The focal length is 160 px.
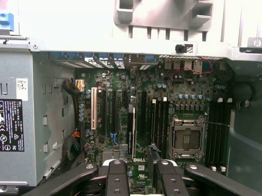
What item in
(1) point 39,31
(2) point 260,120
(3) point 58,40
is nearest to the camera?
(3) point 58,40

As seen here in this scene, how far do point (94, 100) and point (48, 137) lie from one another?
0.116 m

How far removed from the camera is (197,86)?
0.335 metres

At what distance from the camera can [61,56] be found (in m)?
0.219

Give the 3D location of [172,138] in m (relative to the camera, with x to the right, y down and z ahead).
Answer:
(0.090, 0.083, 0.342)

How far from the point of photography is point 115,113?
33.5cm

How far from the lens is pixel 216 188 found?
0.084 meters

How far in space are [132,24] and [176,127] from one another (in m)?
0.236

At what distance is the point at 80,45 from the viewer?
17.9cm

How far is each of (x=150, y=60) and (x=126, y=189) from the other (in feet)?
0.580

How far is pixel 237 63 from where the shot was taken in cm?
25.9

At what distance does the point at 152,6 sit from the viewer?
13.11 inches

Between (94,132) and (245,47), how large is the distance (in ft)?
0.964

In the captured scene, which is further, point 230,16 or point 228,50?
point 230,16

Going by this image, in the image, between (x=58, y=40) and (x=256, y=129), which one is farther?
(x=256, y=129)

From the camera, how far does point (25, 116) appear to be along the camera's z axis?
0.190 metres

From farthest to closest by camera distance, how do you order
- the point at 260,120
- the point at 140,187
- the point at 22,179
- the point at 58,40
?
the point at 140,187, the point at 260,120, the point at 22,179, the point at 58,40

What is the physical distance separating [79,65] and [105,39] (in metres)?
0.118

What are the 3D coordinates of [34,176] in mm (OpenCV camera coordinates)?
(-120, 95, 198)

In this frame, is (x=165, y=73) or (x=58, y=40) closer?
(x=58, y=40)

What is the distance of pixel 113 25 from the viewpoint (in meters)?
0.337

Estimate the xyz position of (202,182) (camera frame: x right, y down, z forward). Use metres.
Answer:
(0.041, 0.047, 0.090)

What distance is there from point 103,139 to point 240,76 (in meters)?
0.304
